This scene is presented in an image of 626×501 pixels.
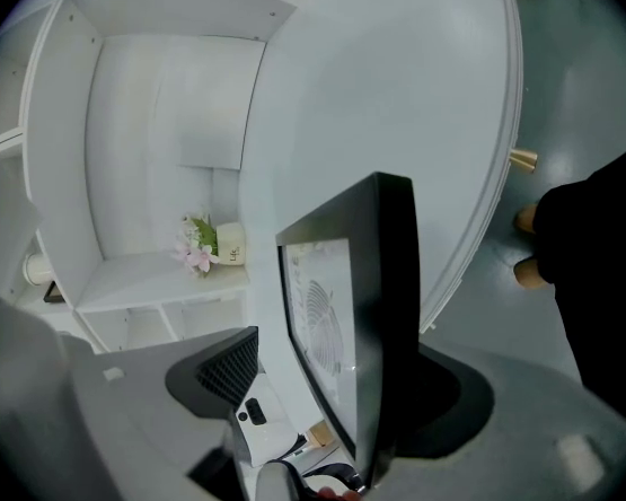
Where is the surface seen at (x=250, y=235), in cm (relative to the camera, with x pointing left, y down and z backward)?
(15.1, -3.7, -40.1)

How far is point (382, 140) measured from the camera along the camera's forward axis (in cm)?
9.8

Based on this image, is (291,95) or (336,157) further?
(291,95)

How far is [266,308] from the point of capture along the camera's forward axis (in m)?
0.353

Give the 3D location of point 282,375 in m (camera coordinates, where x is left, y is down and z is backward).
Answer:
(0.074, 0.290, -0.345)

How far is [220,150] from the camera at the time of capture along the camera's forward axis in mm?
419

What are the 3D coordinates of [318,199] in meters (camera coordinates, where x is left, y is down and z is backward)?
(-0.005, -0.051, -0.165)

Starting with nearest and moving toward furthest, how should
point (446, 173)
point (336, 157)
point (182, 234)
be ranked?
1. point (446, 173)
2. point (336, 157)
3. point (182, 234)

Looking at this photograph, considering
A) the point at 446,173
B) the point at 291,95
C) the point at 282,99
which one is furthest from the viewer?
the point at 282,99

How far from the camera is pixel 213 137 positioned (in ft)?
1.290

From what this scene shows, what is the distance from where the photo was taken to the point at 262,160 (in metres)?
0.305

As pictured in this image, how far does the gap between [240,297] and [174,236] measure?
31.9 cm

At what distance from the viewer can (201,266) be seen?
361 millimetres

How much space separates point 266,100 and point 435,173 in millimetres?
377

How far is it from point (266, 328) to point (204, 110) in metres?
0.601

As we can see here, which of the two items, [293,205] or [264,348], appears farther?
[264,348]

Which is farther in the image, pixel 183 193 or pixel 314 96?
pixel 183 193

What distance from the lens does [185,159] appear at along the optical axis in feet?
1.299

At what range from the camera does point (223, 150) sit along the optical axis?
16.61 inches

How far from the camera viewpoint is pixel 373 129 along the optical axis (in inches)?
4.01

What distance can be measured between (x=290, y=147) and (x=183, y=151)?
41.0 centimetres

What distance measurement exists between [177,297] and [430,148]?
1.704ft

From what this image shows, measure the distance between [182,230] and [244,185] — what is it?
7.96 inches
